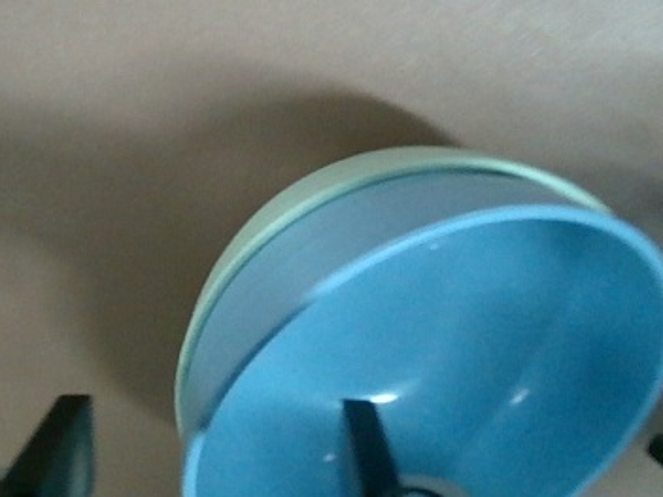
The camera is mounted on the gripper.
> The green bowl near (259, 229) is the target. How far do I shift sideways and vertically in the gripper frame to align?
right 0.010 meters, then up 0.050 meters
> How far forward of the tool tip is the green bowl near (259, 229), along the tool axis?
0.019 meters
